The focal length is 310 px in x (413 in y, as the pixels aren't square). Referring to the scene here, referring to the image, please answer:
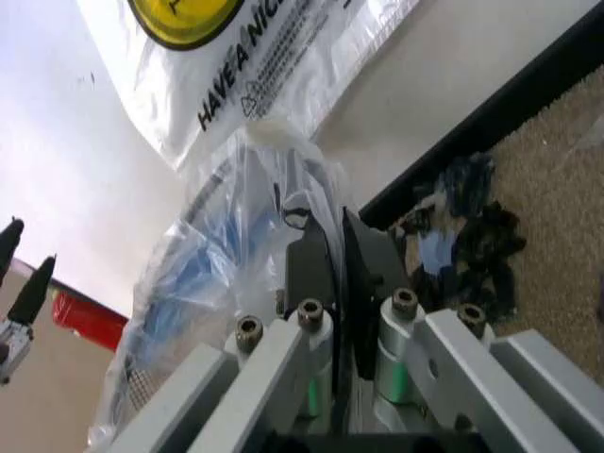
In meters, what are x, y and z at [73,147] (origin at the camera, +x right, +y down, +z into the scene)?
(-0.371, -0.104, 0.503)

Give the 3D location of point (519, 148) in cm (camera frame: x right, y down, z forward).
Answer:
(26.7, -7.5, 36.6)

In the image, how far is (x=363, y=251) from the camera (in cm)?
11.1

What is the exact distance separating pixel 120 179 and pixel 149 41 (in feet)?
0.938

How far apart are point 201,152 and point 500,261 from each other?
0.352 meters

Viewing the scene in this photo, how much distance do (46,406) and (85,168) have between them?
1690mm

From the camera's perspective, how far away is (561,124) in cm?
33.7

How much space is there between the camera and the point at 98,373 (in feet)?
6.040

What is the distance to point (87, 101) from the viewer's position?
0.446 m

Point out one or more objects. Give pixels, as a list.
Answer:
- bin (137, 388)

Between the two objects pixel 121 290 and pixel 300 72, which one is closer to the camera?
pixel 300 72

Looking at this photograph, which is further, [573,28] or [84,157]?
[84,157]

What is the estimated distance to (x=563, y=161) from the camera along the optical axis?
0.322 m

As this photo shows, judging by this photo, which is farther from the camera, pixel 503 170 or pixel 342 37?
pixel 503 170

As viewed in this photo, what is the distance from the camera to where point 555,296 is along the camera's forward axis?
0.942ft

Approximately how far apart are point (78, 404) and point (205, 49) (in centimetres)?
204.4

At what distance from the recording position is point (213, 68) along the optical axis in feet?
1.051

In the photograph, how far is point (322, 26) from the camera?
30.2cm
